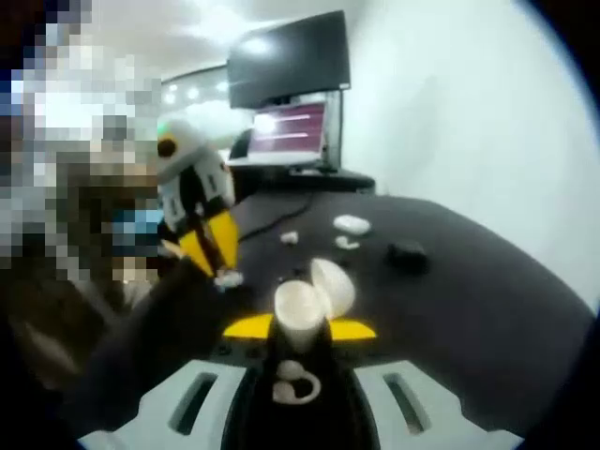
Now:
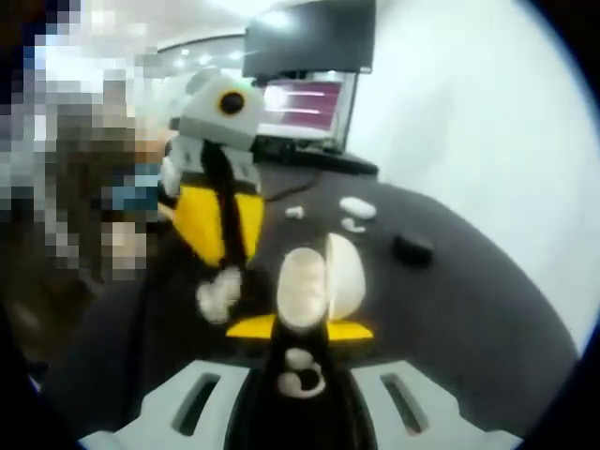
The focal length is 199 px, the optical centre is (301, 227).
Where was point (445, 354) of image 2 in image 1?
[445, 356]
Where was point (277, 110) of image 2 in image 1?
[267, 138]
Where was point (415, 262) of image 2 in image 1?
[412, 268]
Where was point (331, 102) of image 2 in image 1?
[317, 123]
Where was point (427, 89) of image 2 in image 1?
[409, 94]
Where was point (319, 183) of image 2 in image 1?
[312, 205]
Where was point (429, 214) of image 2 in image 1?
[426, 218]
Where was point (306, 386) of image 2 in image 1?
[300, 394]
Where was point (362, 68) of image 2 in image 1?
[341, 85]
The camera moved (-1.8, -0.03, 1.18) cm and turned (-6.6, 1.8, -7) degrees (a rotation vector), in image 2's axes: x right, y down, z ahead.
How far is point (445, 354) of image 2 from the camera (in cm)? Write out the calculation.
In image 1: (445, 356)
Lens distortion: too large to triangulate
Depth: about 9.8 cm
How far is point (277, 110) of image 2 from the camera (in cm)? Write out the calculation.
In image 1: (267, 138)
Lens distortion: too large to triangulate
Depth: about 76.8 cm
